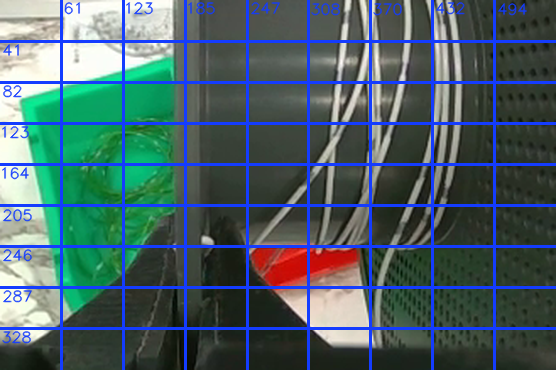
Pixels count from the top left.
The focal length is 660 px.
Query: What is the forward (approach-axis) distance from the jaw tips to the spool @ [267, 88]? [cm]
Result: About 2.3 centimetres
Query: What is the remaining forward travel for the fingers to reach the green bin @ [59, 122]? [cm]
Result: About 25.4 centimetres
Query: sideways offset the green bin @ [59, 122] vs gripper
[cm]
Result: Left: 12.2 centimetres
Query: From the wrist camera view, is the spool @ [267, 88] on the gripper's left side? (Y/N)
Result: N
